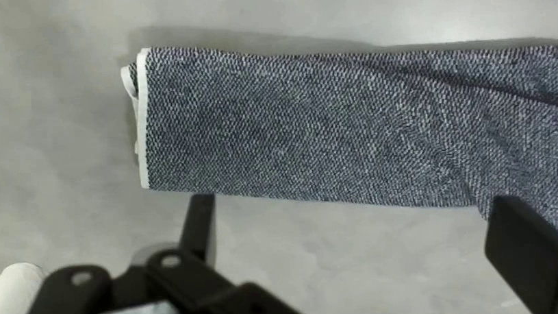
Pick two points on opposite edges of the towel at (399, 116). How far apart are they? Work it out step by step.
Physical size ≈ 13.3 cm
Endpoints: (394, 204), (403, 52)
Size in the image = √((403 - 394)² + (204 - 52)²) = 152 px
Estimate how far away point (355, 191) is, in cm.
43.8
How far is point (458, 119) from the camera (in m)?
0.377
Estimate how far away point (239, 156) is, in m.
0.427
